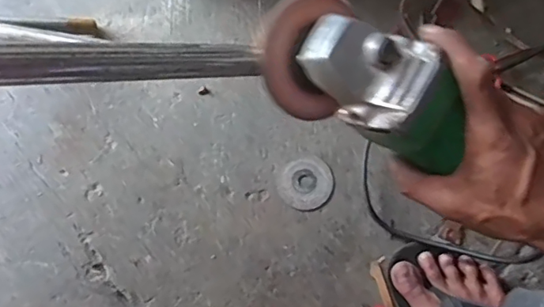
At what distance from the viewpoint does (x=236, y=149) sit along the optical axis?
0.681m

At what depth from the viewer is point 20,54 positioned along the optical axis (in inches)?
10.23

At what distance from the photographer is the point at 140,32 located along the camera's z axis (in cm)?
70.9

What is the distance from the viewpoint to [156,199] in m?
0.665

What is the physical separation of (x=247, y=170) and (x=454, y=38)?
0.387m

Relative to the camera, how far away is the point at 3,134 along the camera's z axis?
26.41 inches

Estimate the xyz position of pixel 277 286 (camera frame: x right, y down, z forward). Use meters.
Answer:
(0.007, 0.163, 0.646)

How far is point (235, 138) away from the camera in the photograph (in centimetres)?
68.2

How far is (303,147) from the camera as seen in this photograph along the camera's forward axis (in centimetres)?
67.9

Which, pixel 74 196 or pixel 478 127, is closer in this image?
pixel 478 127

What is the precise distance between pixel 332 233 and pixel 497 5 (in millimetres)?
390

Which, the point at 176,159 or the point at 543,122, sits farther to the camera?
the point at 176,159

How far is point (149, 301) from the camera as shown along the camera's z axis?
2.104ft

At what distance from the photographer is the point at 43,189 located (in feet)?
2.161

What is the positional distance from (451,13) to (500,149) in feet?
1.390

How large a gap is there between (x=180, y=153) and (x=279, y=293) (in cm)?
21.5

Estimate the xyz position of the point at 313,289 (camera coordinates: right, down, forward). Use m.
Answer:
(0.051, 0.167, 0.647)

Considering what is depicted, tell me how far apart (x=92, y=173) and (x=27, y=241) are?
0.366 feet

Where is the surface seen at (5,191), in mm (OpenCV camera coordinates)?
(-334, 47, 661)

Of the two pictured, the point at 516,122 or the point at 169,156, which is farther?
the point at 169,156

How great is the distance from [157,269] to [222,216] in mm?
102
